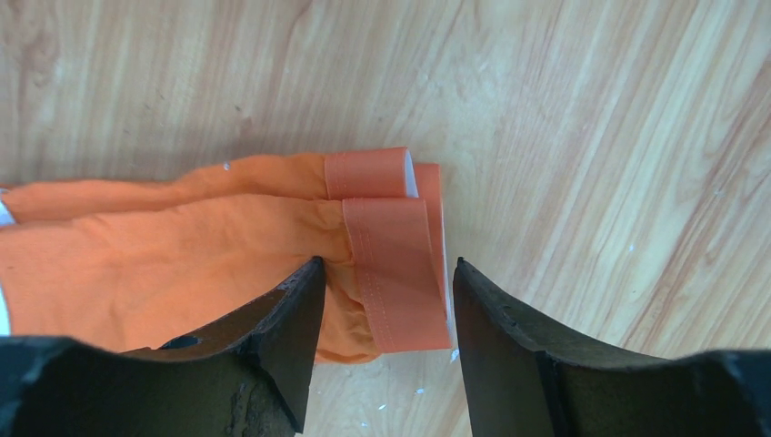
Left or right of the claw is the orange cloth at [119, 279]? Left.
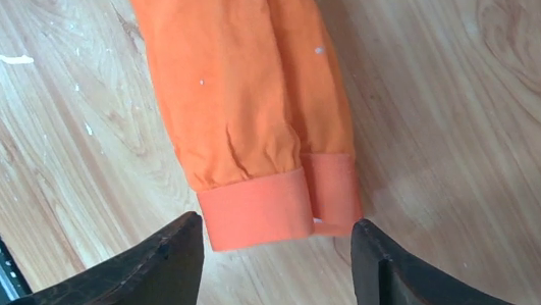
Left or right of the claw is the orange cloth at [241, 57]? Left.
